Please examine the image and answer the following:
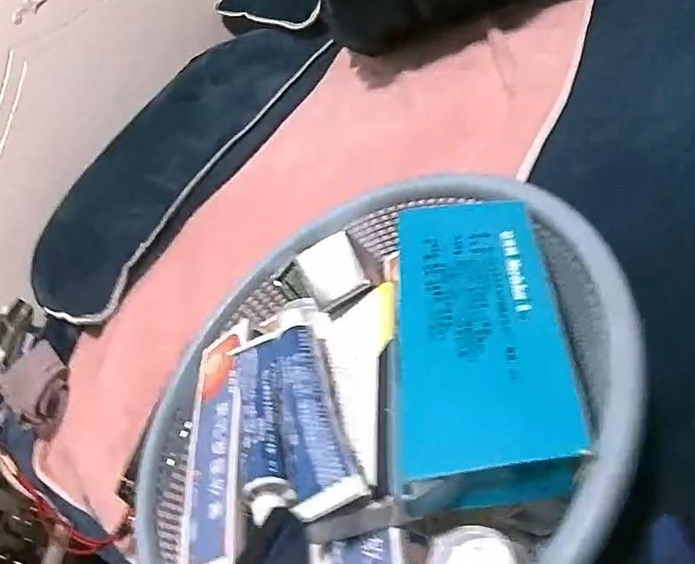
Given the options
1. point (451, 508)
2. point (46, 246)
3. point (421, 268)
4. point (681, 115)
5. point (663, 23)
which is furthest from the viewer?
point (46, 246)

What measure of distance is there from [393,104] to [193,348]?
391 mm

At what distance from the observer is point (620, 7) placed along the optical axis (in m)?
0.463

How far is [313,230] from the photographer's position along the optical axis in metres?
0.321

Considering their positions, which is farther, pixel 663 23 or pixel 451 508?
pixel 663 23

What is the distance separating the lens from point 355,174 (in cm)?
52.4

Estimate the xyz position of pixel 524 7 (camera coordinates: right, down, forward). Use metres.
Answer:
(0.187, -0.340, 0.567)

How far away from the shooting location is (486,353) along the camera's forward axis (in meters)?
0.164

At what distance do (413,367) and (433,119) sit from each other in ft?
1.282

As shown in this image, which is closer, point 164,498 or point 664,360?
point 664,360

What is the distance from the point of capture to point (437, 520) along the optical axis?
6.63 inches

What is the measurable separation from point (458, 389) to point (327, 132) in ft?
1.775

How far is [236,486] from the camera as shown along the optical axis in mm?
205

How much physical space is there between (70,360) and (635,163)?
2.305 ft

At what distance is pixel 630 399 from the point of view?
0.140 metres

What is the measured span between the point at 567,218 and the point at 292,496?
0.148 metres

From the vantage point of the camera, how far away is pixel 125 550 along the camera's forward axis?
42.6cm

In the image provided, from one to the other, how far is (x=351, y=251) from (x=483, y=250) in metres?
0.059

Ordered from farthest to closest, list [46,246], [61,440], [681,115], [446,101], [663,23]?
1. [46,246]
2. [61,440]
3. [446,101]
4. [663,23]
5. [681,115]

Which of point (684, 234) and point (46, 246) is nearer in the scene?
point (684, 234)

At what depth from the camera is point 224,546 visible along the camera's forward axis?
0.188 meters

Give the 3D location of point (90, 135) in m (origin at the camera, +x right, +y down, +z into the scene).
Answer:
(-0.505, -0.298, 0.941)

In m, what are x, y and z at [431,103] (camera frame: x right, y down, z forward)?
(0.078, -0.186, 0.536)
